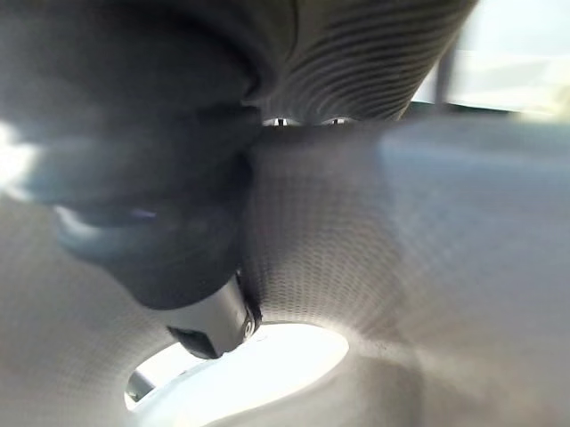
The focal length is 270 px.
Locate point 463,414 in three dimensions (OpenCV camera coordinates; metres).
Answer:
(0.043, 0.044, 0.062)

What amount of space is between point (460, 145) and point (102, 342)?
3.01 inches

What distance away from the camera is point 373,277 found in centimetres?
5.8

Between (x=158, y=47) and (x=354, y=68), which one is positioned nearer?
(x=158, y=47)

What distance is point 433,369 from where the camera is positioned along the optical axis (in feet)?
0.205

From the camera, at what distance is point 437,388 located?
0.064 m

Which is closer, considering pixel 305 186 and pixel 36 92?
pixel 36 92

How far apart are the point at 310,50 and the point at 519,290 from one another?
0.176 feet

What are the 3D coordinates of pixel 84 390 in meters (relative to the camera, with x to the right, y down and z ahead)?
(-0.043, 0.037, 0.059)

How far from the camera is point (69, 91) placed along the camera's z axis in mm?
30

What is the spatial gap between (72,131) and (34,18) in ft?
0.038

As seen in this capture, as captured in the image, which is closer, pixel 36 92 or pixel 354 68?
pixel 36 92

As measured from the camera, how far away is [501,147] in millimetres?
42

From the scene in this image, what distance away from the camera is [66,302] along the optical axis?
0.046 metres

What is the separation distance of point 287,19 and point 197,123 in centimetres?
1.9

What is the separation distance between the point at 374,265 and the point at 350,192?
0.017m

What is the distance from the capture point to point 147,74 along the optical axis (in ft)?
0.103

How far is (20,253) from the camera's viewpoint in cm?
4.0

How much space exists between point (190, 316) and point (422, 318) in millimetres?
48

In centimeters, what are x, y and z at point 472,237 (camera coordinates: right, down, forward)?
(3.3, 0.2, 4.6)

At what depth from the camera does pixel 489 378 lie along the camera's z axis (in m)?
0.054
